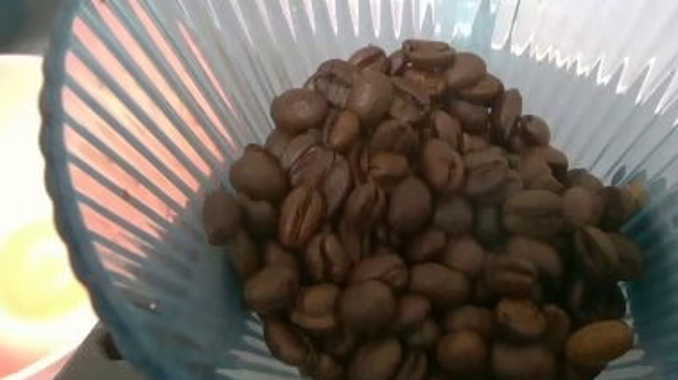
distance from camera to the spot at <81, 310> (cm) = 29
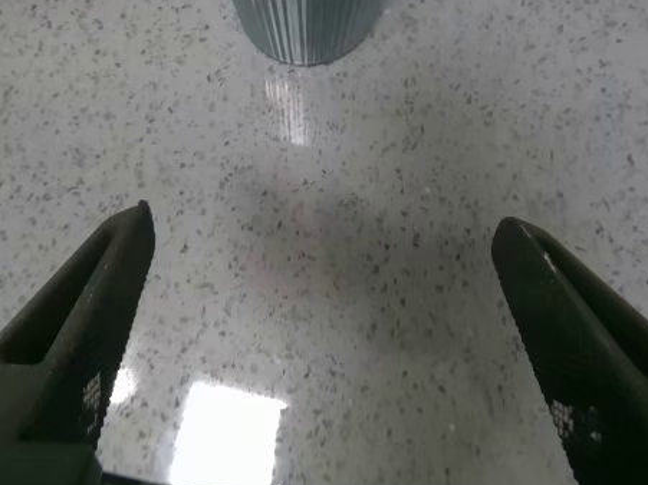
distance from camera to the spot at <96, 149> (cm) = 23
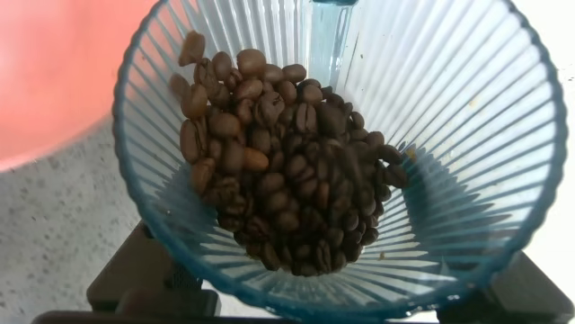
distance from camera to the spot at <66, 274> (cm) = 18
